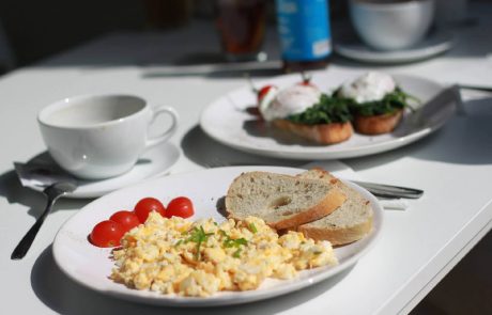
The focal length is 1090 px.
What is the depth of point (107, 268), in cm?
90.0
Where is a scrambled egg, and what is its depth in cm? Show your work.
Position in the image: (213, 255)
Opposite edges: (114, 257), (333, 253)
Span in the image = √((333 - 114)² + (257 - 253)²) = 219 px
Actual span ≈ 17.3 cm
Distance = focal length · actual span / span in the image = 1090 · 17.3 / 219 = 86.1 cm
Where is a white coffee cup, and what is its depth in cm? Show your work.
Position in the image: (101, 132)
Opposite edges: (43, 138), (177, 125)
Span in the image = √((177 - 43)² + (138 - 125)²) = 135 px
Actual span ≈ 13.4 cm
Distance = focal length · actual span / span in the image = 1090 · 13.4 / 135 = 108.2 cm
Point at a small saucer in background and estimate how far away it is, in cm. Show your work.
Position in the image: (134, 175)
Opposite edges: (32, 188), (177, 160)
Span in the image = √((177 - 32)² + (188 - 160)²) = 148 px
Actual span ≈ 15.1 cm
Distance = focal length · actual span / span in the image = 1090 · 15.1 / 148 = 111.2 cm
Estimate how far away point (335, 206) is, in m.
0.946
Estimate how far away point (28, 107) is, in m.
1.455
